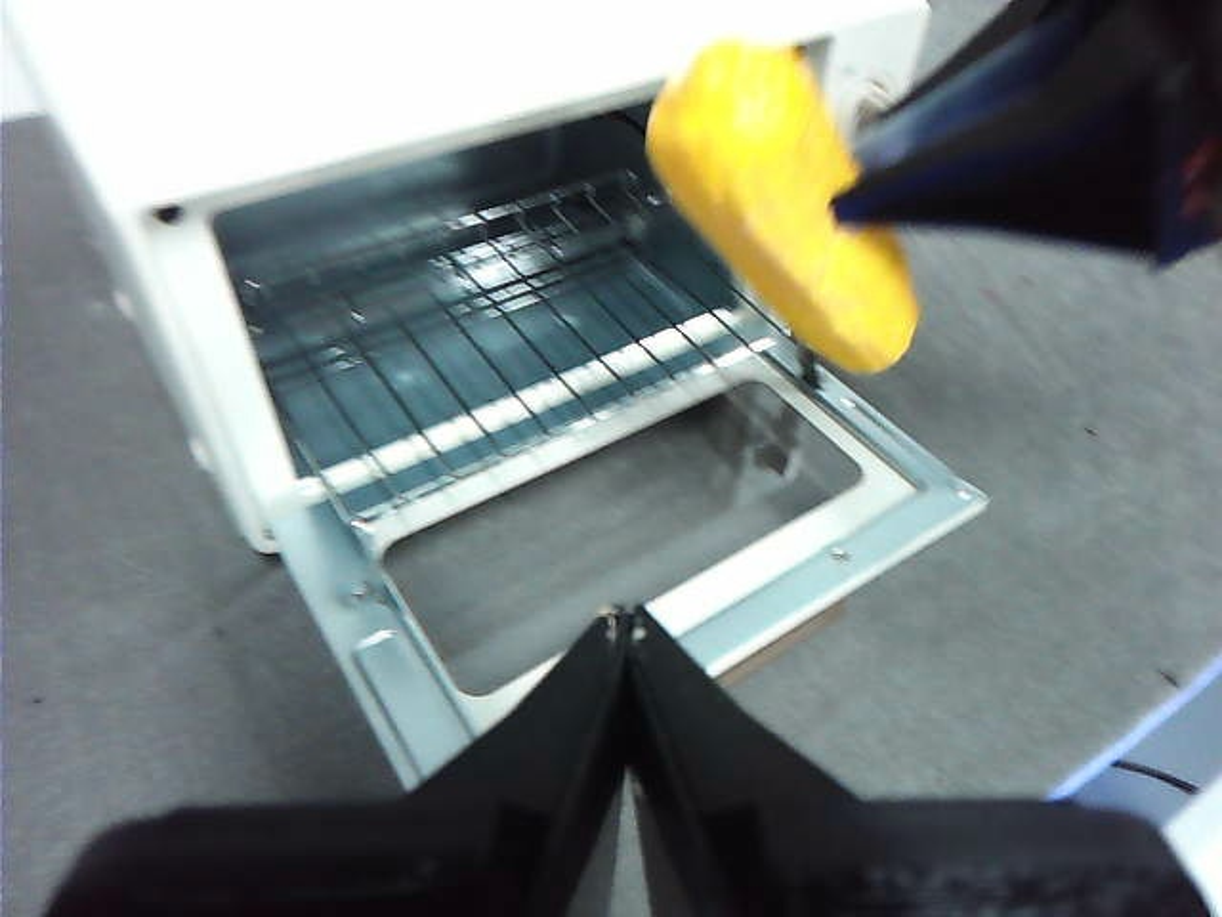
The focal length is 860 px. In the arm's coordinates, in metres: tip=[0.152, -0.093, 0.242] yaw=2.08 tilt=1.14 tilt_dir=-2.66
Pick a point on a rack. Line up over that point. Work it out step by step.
Rack: pixel (468, 339)
Where the gripper would land: below the image
Offset right in the image ≈ -0.077 m
Offset up in the image ≈ 0.327 m
Image right, in the arm's axes = (cos(yaw), sin(yaw)) = (cos(2.08), sin(2.08)) = (-0.487, 0.873)
Image up, in the arm's axes = (-sin(yaw), cos(yaw)) = (-0.873, -0.487)
Move = offset right · image right + offset up · image up = -0.077 · (-0.487, 0.873) + 0.327 · (-0.873, -0.487) = (-0.248, -0.226) m
Target = tip + move = (0.152, -0.093) + (-0.248, -0.226) = (-0.096, -0.319) m
Distance to move = √((-0.248)² + (-0.226)²) = 0.336 m
Already lined up (within 0.02 m)? 0.336 ≥ 0.02, so no
